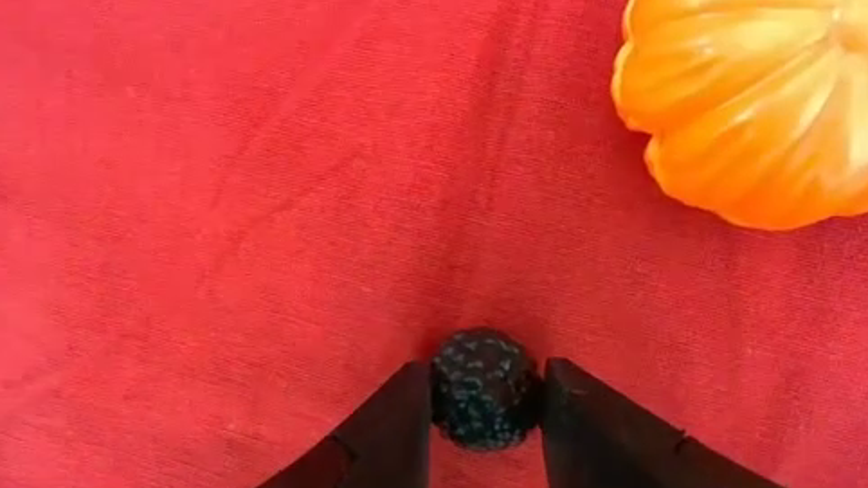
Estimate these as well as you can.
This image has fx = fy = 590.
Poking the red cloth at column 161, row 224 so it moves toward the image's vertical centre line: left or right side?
left

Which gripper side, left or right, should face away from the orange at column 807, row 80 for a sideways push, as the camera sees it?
left

